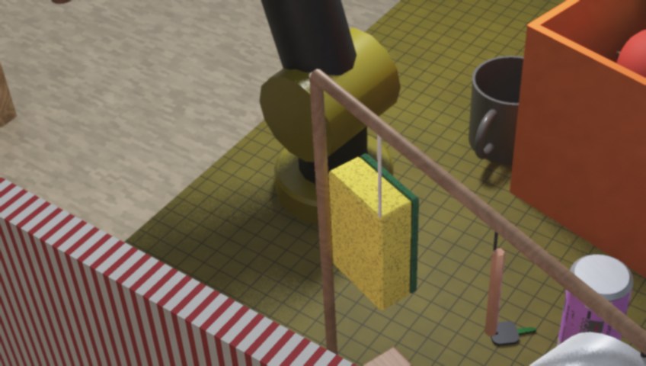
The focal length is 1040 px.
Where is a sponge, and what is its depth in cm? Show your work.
Location: (371, 236)
Edges: (372, 157), (380, 309)
Size in the image = √((380 − 372)² + (309 − 157)²) = 152 px
True size ≈ 11.3 cm
Distance = focal length × true size / size in the image = 1040 × 11.3 / 152 = 77.3 cm
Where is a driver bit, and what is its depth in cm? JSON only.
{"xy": [494, 291], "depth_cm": 62.2}
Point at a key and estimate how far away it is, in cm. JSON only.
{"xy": [509, 333], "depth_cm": 100.2}
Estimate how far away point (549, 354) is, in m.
0.56
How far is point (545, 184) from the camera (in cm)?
110.1
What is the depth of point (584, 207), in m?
1.07
